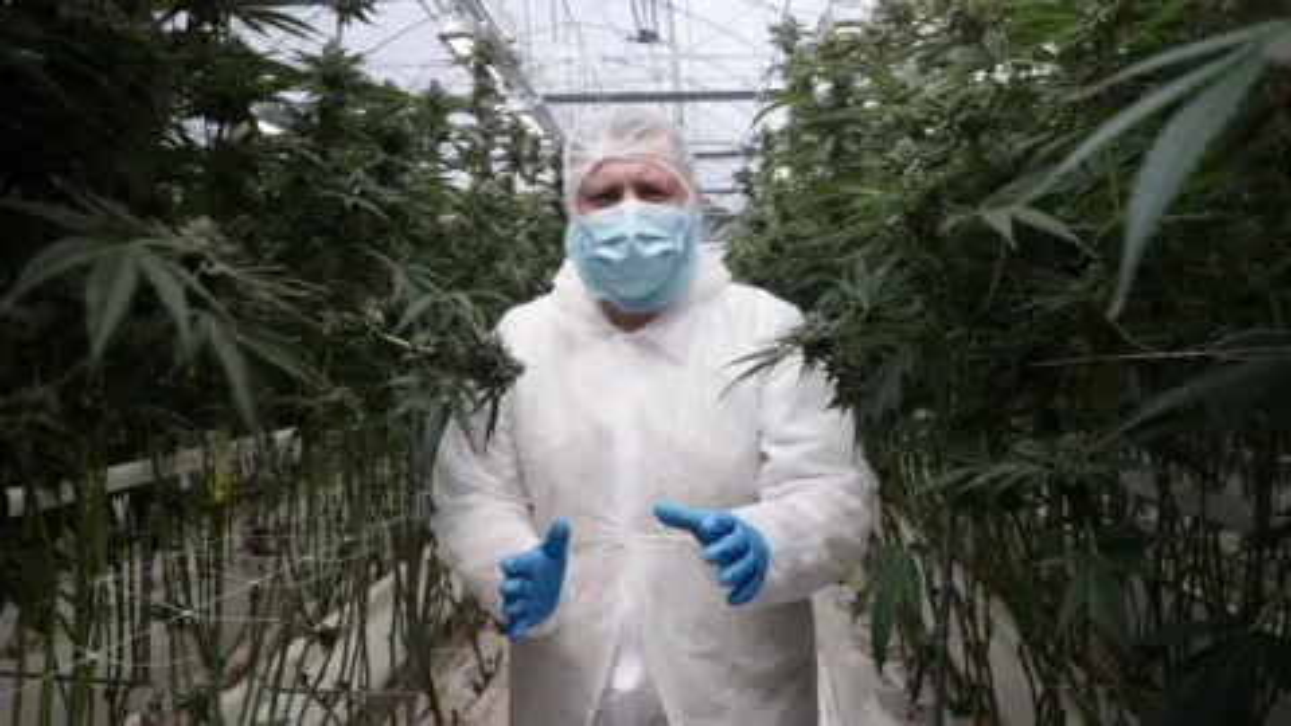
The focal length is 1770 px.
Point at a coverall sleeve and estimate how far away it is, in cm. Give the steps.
Position in the image: (808, 488)
Opposite edges: (800, 358), (810, 595)
Apparent size = √((810 − 800)² + (595 − 358)²) = 237 px
True size ≈ 32.3 cm
Distance from the camera = focal length × true size ÷ apparent size = 1770 × 32.3 ÷ 237 = 241.2 cm
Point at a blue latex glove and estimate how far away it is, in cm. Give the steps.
Position in the image: (533, 582)
Opposite edges: (509, 638), (563, 520)
Apparent size = √((563 − 509)² + (638 − 520)²) = 130 px
True size ≈ 16.9 cm
Distance from the camera = focal length × true size ÷ apparent size = 1770 × 16.9 ÷ 130 = 230.1 cm
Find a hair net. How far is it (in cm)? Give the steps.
Position in the image: (625, 146)
Opposite edges: (566, 151), (684, 141)
Apparent size = √((684 − 566)² + (151 − 141)²) = 118 px
True size ≈ 17.5 cm
Distance from the camera = focal length × true size ÷ apparent size = 1770 × 17.5 ÷ 118 = 262.5 cm
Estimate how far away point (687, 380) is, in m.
2.52
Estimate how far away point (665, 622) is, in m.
2.44
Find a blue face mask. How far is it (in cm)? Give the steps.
Position in the image: (636, 254)
Opposite edges: (566, 254), (695, 251)
Apparent size = √((695 − 566)² + (254 − 251)²) = 129 px
True size ≈ 18.6 cm
Distance from the camera = focal length × true size ÷ apparent size = 1770 × 18.6 ÷ 129 = 255.2 cm
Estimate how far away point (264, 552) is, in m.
2.72
